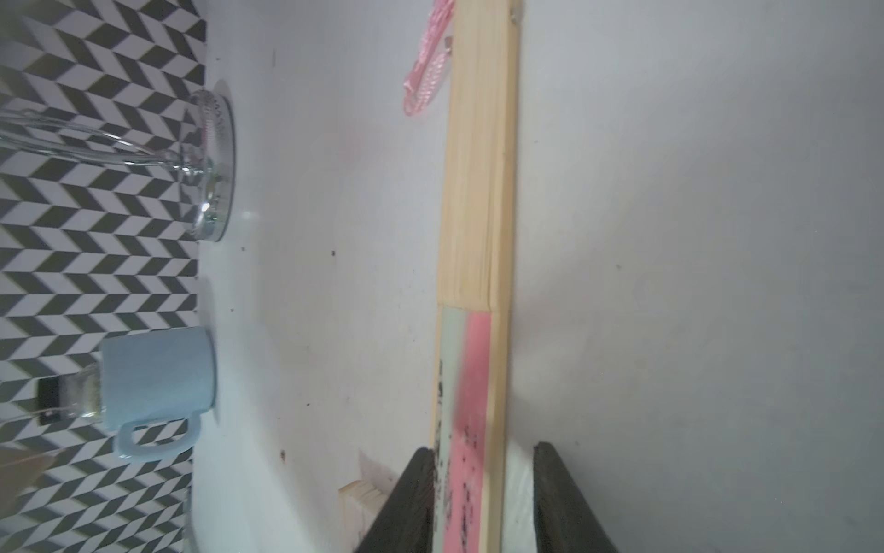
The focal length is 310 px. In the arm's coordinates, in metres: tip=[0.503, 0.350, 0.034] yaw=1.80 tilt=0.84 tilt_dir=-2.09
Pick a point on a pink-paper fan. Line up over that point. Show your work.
Pink-paper fan: pixel (478, 191)
Where the gripper would land: (476, 454)
Offset right in the image ≈ 0.001 m
Offset up in the image ≈ 0.080 m
Image right, in the arm's axes = (cos(yaw), sin(yaw)) = (cos(1.80), sin(1.80)) = (-0.227, 0.974)
Image up, in the arm's axes = (-sin(yaw), cos(yaw)) = (-0.974, -0.227)
Move = offset right × image right + offset up × image up = 0.001 × (-0.227, 0.974) + 0.080 × (-0.974, -0.227) = (-0.078, -0.017) m
Target = tip + move = (0.503, 0.350) + (-0.078, -0.017) = (0.425, 0.333) m
Length of the move = √((-0.078)² + (-0.017)²) = 0.080 m
Lined up before the move (within 0.02 m)? 0.080 ≥ 0.02, so no
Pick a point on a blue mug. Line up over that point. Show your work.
Blue mug: pixel (157, 373)
Where the gripper would land: (476, 454)
Offset right in the image ≈ -0.397 m
Offset up in the image ≈ -0.026 m (measured in the arm's xy plane; from this camera angle, the point appears above the landing spot)
Image right, in the arm's axes = (cos(yaw), sin(yaw)) = (cos(1.80), sin(1.80)) = (-0.227, 0.974)
Image up, in the arm's axes = (-sin(yaw), cos(yaw)) = (-0.974, -0.227)
Move = offset right × image right + offset up × image up = -0.397 × (-0.227, 0.974) + (-0.026) × (-0.974, -0.227) = (0.115, -0.381) m
Target = tip + move = (0.503, 0.350) + (0.115, -0.381) = (0.618, -0.031) m
Length of the move = √(0.115² + (-0.381)²) = 0.398 m
Lined up before the move (within 0.02 m)? 0.398 ≥ 0.02, so no
